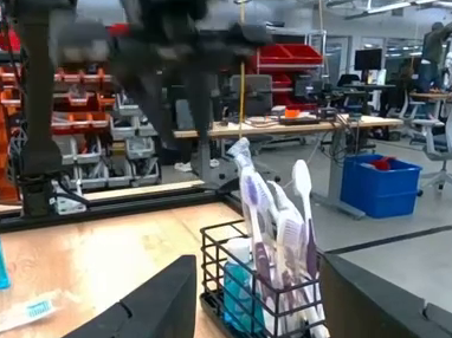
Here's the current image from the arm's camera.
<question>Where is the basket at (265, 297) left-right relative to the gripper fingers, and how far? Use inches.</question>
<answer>right: 1.1 in</answer>
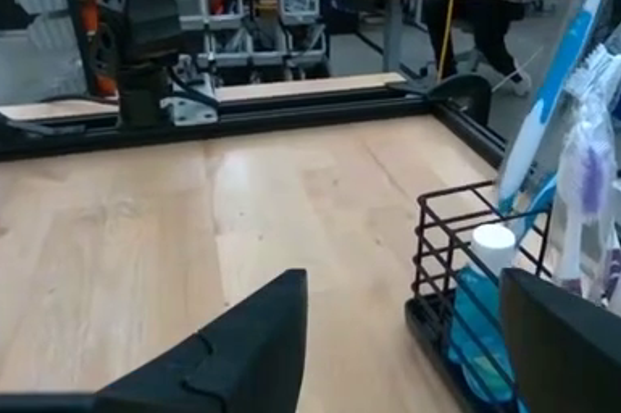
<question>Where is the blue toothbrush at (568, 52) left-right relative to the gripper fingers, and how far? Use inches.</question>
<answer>right: 3.4 in</answer>
